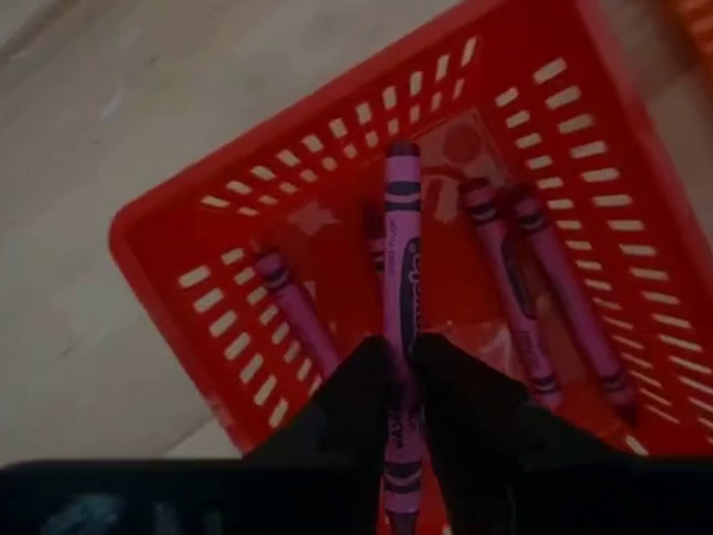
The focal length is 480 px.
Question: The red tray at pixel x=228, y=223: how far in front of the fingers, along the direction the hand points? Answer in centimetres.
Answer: 3.8 cm

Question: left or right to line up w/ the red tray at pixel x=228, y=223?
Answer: Left

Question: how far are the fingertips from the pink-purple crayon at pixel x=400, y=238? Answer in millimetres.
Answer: 29 mm

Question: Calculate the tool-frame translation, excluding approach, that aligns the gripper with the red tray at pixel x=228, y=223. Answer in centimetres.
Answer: Left: 5.0 cm / up: 2.1 cm

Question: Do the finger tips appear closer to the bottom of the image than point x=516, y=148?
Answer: Yes

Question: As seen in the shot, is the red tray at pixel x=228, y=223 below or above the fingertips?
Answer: Above

